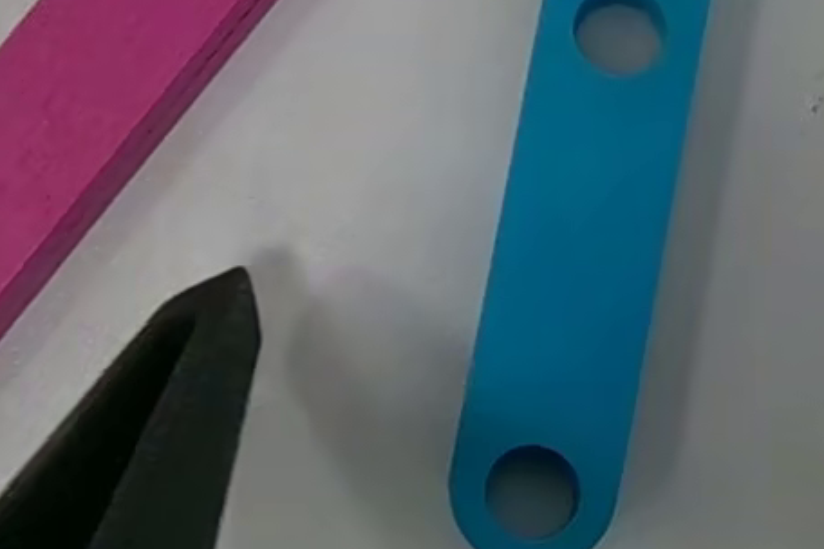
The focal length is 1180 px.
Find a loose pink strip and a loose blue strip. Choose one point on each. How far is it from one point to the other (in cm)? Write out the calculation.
Loose pink strip: pixel (17, 159), depth ≈ 12.9 cm
Loose blue strip: pixel (595, 159), depth ≈ 12.7 cm
Offset across the image ≈ 6.4 cm
Depth offset = 12.9 − 12.7 = 0.2 cm
Total distance = √(offset across the image² + depth offset²) = √(6.4² + 0.2²) = 6.4 cm
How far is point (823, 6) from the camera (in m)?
0.14
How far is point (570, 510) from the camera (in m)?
0.13
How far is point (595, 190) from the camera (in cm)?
12.7
